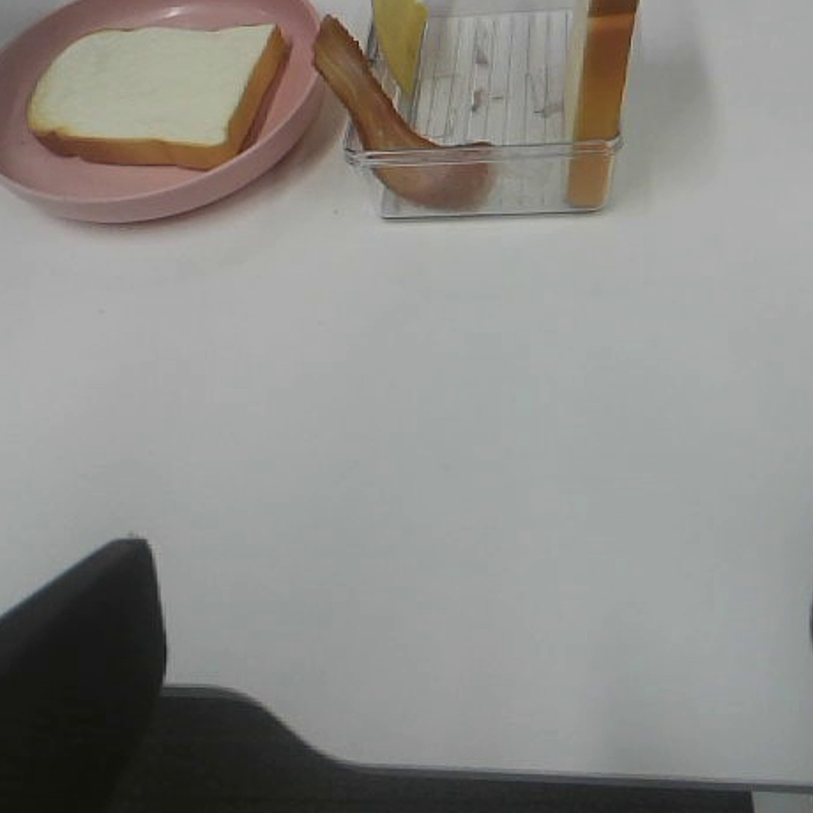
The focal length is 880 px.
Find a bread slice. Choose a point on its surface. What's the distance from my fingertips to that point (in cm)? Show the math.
Where the fingertips would meet: at (476, 586), depth ≈ 12.0 cm
Bread slice: at (152, 96), depth ≈ 49.0 cm
Forward = object depth - fingertip depth = 49.0 - 12.0 = 37.0 cm
Right of the fingertips ≈ -17.7 cm
Down from the fingertips ≈ -17.4 cm
Distance = √(forward² + right² + down²) = √(37.0² + (-17.7)² + (-17.4)²) = 44.6 cm
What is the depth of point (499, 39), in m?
0.533
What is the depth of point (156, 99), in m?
0.488
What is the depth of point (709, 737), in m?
0.304
